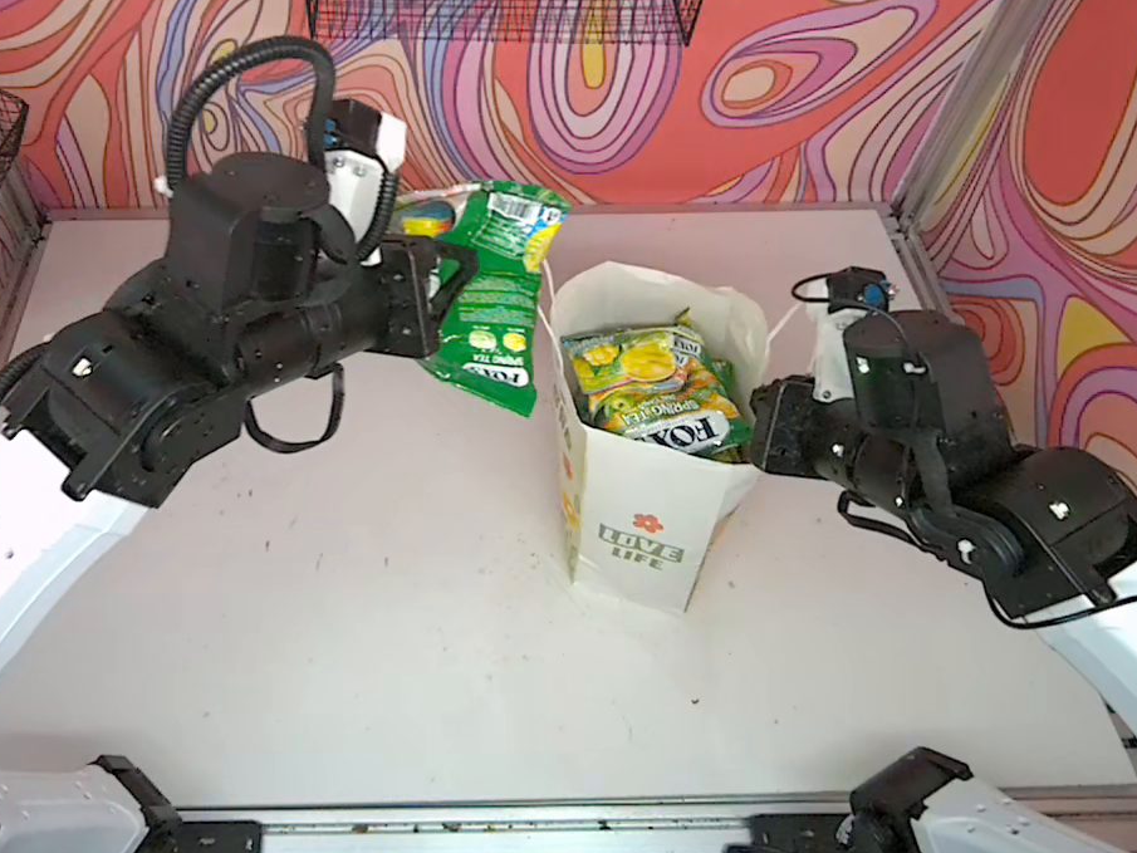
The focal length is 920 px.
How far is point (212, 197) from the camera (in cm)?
41.6
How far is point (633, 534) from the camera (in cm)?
79.3
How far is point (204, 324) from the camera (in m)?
0.433
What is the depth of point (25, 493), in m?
0.397
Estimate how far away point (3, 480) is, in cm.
40.2
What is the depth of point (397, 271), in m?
0.517
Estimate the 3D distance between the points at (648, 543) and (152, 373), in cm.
51.8
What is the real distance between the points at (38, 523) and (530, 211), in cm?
34.9
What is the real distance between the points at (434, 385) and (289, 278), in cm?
21.3
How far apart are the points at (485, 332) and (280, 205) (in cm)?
21.5
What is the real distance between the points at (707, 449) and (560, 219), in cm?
28.9
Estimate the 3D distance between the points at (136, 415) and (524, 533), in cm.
62.0
